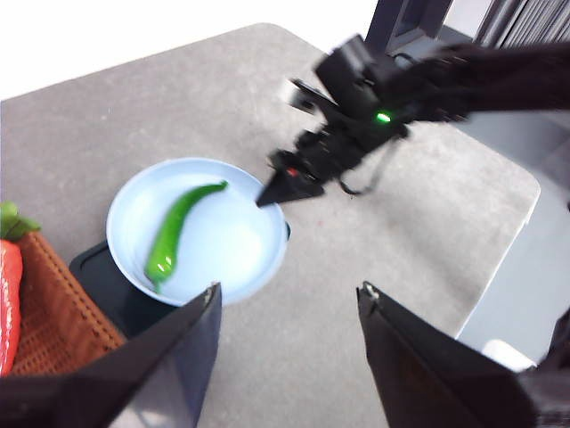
- How far do I shift left or right to line up with the pepper at (161, 265)? Answer in cm. Tell me briefly.
- Around 15.7 centimetres to the left.
- what move, relative to the hand itself, reaches the wicker basket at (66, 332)
Answer in cm. Answer in a sentence.
- That's 23.8 centimetres to the left, 19.5 centimetres down and 24.4 centimetres forward.
- What is the distance that the fingertips are from the blue plate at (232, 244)? Answer in cm. Tell me briefly.
- Roughly 43.5 centimetres.
- Still short of the pepper at (161, 265) after the jaws advance 13 centimetres straight ahead?
- Yes
